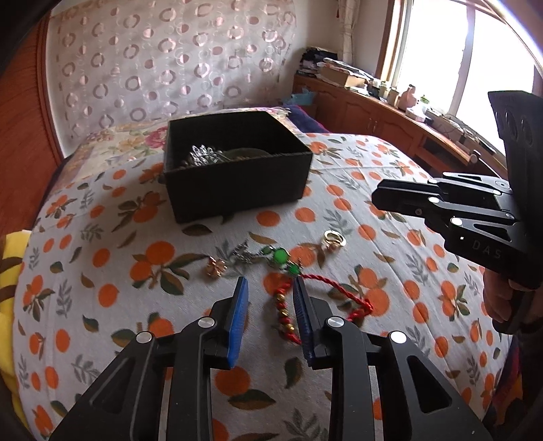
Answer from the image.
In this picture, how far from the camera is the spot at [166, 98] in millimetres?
Approximately 1449 millimetres
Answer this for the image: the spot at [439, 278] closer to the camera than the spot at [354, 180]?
Yes
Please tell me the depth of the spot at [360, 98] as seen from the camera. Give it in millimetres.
Approximately 1241 millimetres
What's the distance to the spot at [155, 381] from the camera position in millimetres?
Approximately 49 millimetres
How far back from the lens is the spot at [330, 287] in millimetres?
Approximately 152 millimetres
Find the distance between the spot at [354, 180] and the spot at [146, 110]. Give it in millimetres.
Approximately 2011 millimetres
